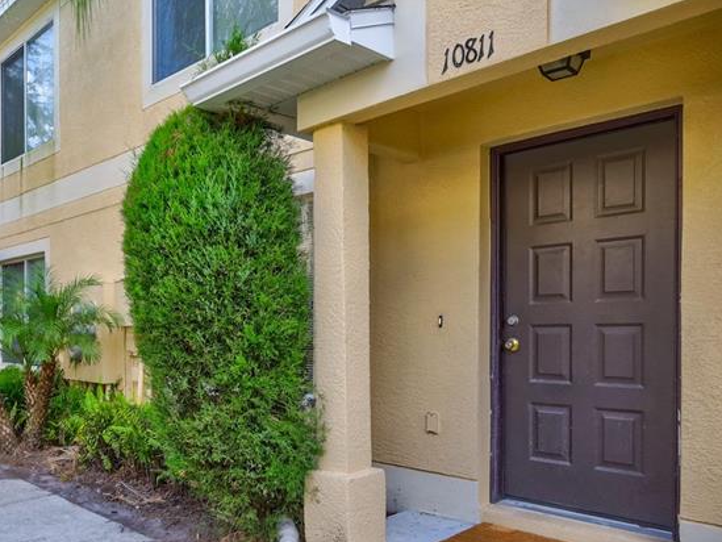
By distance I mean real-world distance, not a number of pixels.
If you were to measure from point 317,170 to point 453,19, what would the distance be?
3.50ft

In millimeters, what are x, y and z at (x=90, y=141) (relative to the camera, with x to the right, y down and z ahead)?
(-3227, -1519, 7448)

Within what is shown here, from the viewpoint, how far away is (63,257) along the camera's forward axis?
7691 millimetres

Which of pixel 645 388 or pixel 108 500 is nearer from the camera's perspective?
pixel 645 388

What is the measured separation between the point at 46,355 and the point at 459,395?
452 cm

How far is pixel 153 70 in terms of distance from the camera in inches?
262

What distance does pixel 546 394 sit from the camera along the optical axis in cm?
406

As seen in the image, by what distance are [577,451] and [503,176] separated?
1.80m

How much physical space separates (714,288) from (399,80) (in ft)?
6.34

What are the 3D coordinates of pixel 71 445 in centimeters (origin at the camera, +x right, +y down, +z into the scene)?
(-306, 183, 627)

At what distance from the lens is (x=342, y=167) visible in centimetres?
368

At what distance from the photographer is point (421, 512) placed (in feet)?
14.3

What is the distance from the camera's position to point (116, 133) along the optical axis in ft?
23.2

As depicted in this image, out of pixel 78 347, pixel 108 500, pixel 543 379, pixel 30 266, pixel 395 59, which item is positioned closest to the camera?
pixel 395 59

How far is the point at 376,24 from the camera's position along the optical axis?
3429 mm

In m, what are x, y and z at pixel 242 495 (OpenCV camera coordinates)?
(-0.71, 1.34, 3.63)

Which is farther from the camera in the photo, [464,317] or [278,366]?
[464,317]

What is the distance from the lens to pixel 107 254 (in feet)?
22.8

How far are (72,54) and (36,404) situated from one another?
169 inches

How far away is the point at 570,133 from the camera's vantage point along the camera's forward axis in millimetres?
4099

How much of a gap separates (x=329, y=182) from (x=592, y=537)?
2542 mm

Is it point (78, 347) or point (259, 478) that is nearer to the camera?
point (259, 478)

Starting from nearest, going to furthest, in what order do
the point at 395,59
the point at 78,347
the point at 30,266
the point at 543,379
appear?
1. the point at 395,59
2. the point at 543,379
3. the point at 78,347
4. the point at 30,266
